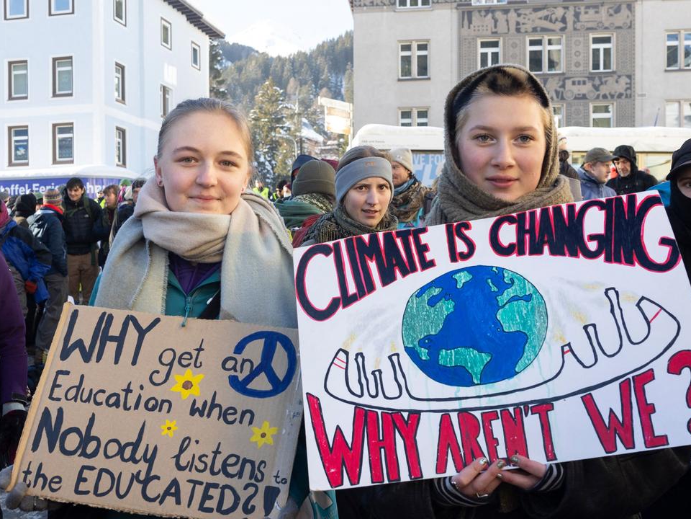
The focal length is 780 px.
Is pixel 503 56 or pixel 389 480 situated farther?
pixel 503 56

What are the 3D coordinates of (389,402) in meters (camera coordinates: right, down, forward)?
(0.11, 0.35, 1.89)

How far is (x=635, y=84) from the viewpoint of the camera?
33244 millimetres

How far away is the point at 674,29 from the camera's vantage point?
32899 millimetres

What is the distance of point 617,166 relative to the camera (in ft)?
29.5

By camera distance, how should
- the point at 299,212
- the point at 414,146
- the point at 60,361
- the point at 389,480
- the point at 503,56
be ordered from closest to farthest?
the point at 389,480 → the point at 60,361 → the point at 299,212 → the point at 414,146 → the point at 503,56

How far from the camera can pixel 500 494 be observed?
191cm

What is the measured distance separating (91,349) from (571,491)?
4.33 feet

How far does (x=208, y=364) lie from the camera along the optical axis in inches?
84.1

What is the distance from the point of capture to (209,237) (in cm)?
226

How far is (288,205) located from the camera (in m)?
6.12

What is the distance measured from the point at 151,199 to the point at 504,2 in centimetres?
3453

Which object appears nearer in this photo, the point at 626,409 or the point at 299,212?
the point at 626,409

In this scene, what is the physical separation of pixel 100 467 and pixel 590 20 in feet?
116

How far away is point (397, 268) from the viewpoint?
2.00 m

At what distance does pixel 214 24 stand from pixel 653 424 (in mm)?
47590

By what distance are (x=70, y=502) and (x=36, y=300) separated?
7493 millimetres

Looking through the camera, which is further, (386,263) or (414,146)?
(414,146)

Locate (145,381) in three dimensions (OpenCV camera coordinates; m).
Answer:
(-0.55, 0.33, 2.15)

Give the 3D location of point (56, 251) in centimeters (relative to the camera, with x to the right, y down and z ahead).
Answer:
(-376, -11, 1026)

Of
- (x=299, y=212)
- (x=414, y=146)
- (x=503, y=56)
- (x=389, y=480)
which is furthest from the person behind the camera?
(x=503, y=56)

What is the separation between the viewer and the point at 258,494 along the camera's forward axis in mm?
2035

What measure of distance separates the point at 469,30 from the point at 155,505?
3422 cm
